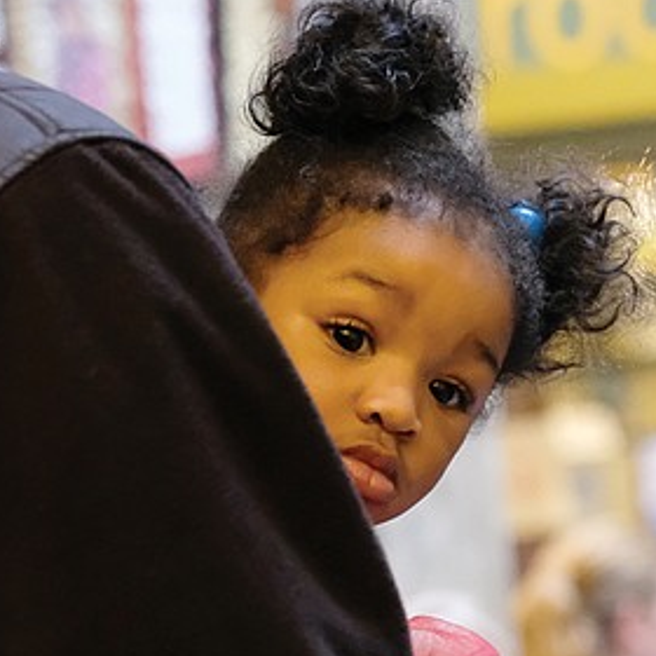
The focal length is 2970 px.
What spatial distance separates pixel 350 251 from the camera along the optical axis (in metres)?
2.02

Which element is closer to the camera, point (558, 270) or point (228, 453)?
point (228, 453)

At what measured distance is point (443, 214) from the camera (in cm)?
205

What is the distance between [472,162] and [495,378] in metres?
0.16

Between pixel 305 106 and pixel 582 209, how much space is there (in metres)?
0.25

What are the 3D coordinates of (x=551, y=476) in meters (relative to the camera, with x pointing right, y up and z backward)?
(0.77, -0.51, -10.20)

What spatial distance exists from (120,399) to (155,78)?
3.18 meters

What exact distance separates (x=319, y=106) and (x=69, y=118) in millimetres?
856

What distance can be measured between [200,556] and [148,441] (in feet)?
0.17

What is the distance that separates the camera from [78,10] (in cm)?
423

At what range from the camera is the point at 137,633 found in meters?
1.20

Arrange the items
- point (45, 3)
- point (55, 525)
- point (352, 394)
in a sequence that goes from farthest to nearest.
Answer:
point (45, 3)
point (352, 394)
point (55, 525)

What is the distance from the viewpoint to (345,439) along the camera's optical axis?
1.96m

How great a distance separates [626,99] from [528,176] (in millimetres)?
9022

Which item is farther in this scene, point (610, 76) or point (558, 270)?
point (610, 76)

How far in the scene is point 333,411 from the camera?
1.96 m

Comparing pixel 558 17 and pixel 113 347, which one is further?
pixel 558 17

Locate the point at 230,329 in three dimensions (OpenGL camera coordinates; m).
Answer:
(-0.04, 0.00, -1.25)

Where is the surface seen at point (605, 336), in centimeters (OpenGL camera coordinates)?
(21, -1, -230)

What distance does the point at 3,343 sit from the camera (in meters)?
1.20

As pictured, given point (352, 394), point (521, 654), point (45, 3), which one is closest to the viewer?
point (352, 394)

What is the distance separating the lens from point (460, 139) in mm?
2170

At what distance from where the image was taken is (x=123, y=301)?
1.22 metres
